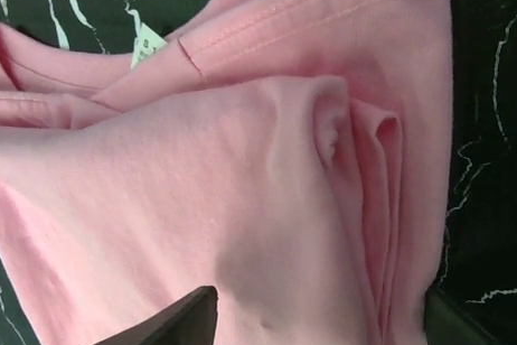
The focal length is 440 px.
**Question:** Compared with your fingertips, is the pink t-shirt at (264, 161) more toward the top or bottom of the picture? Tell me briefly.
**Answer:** The pink t-shirt at (264, 161) is nearer the top of the picture than the fingertips.

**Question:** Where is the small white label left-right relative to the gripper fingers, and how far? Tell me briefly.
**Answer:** 6.3 centimeters left, more or less.

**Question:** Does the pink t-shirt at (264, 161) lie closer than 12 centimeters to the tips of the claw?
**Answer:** Yes.

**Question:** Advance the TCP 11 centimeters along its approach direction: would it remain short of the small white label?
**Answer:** No.

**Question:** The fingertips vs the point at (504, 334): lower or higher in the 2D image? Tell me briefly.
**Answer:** The fingertips are higher in the 2D image.

